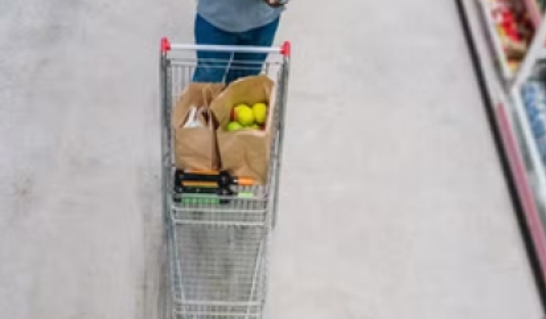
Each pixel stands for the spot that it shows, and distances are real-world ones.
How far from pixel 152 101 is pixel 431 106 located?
1608mm

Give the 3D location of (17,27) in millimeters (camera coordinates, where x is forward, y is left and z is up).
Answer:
(4512, 1604, 828)

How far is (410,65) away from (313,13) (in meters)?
0.72

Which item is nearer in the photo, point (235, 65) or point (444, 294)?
point (235, 65)

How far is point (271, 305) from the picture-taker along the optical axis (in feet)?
11.4

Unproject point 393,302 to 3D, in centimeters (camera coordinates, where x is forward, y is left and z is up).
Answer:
(355, -55, -65)

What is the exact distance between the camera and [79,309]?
337 centimetres

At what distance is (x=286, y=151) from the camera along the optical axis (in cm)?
405

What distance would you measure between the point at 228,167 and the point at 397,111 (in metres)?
1.99

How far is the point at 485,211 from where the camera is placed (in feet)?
12.9

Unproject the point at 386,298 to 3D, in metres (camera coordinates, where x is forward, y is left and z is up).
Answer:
(3.56, -0.52, -0.64)

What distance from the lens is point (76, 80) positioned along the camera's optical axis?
4.26m

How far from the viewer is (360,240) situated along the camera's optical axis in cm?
374

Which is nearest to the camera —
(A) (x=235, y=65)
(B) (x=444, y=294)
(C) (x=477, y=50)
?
(A) (x=235, y=65)

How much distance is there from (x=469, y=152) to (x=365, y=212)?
0.75 metres

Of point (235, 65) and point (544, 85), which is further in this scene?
point (544, 85)

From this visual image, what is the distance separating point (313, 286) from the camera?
11.7ft

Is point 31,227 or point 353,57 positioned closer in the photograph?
point 31,227

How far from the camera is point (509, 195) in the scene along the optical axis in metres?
4.01

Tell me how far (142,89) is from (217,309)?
63.4 inches

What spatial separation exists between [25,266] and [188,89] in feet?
4.78

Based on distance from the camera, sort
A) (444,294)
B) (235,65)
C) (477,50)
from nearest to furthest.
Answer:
(235,65)
(444,294)
(477,50)

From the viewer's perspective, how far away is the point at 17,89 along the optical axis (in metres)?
4.19
